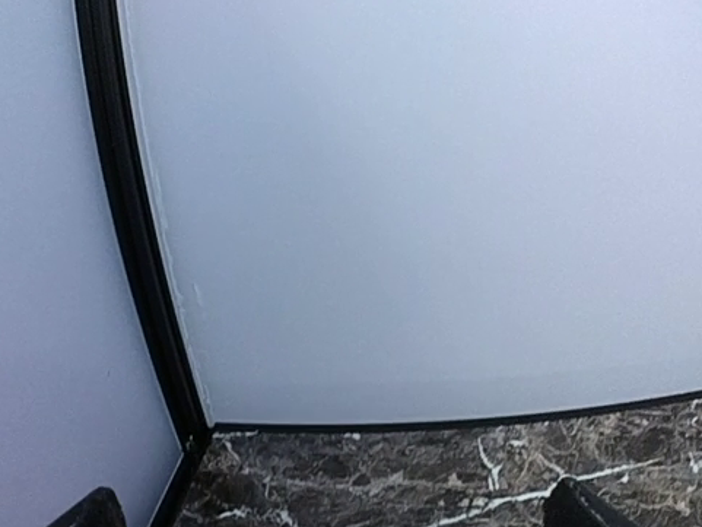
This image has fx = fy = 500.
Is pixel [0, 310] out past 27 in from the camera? no
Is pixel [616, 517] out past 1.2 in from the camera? yes
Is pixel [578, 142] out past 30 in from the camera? no
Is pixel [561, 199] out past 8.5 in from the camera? yes
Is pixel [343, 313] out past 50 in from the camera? no
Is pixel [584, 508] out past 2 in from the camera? yes
